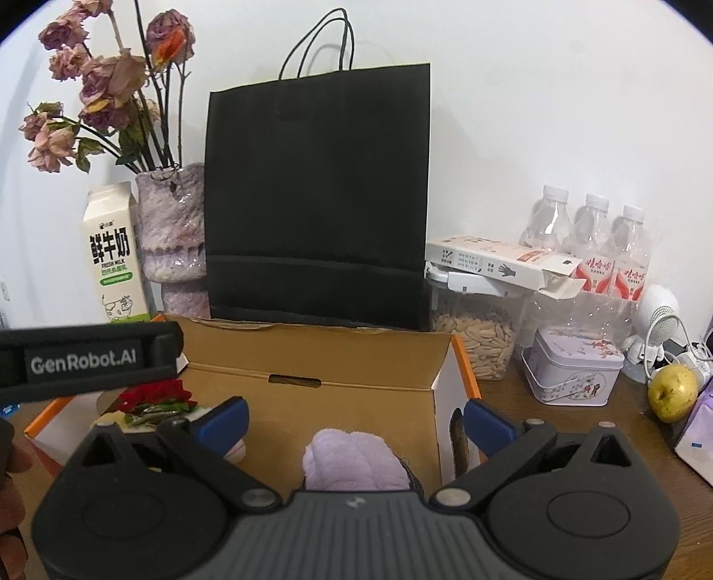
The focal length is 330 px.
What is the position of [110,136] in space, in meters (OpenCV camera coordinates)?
(-0.355, -0.266, 0.319)

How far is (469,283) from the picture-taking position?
300 mm

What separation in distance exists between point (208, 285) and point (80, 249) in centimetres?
50.8

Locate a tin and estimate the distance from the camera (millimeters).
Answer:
(573, 364), 284 millimeters

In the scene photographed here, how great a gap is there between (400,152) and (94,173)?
633 mm

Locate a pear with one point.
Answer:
(673,393)

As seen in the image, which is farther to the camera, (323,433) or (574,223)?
(574,223)

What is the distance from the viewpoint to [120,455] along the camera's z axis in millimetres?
60

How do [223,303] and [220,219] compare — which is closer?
[220,219]

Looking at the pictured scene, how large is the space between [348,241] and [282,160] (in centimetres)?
10.8

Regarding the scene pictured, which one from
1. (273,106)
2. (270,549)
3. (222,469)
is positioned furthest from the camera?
(273,106)

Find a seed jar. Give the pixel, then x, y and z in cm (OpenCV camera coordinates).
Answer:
[473,339], at (12.1, 1.8, 33.5)

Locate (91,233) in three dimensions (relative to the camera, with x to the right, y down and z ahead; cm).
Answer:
(-34.5, -11.5, 31.4)

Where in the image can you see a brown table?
(557, 424)

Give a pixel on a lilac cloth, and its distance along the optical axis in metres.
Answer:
[352,464], 0.173 metres

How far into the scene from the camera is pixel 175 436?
7.5 cm

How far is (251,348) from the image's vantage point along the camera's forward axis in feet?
1.11

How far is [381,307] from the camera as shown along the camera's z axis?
32.9cm

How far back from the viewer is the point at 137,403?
0.19m

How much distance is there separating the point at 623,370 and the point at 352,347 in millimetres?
379

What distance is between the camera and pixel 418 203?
27.5cm

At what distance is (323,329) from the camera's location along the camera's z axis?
31.7 centimetres

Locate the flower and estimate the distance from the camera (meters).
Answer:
(154, 395), 0.200 meters
